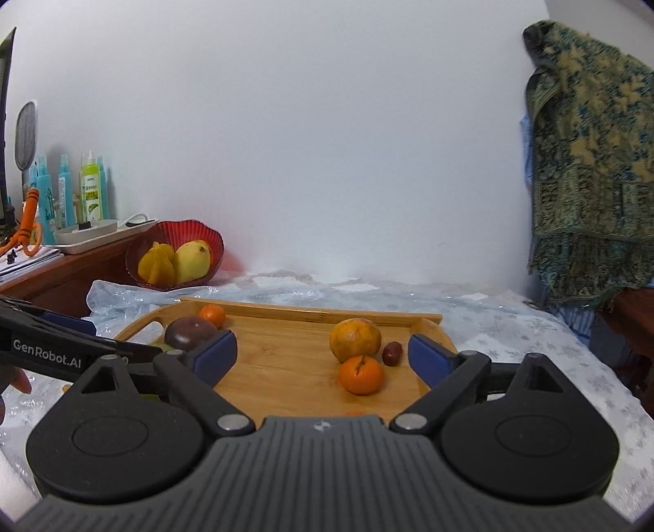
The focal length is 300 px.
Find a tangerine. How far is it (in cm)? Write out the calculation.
Location: (362, 375)
Edges: (338, 379), (384, 372)
Size in pixels = √((384 - 338)² + (379 - 372)²) = 47 px
Real size ≈ 4.2 cm
Distance from the camera = focal length · real size / size in pixels = 300 · 4.2 / 47 = 26.8 cm
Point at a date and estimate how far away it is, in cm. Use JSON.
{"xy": [392, 352], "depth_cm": 30.0}
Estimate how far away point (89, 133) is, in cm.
69.7
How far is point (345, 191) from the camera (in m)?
0.651
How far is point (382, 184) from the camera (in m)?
0.634
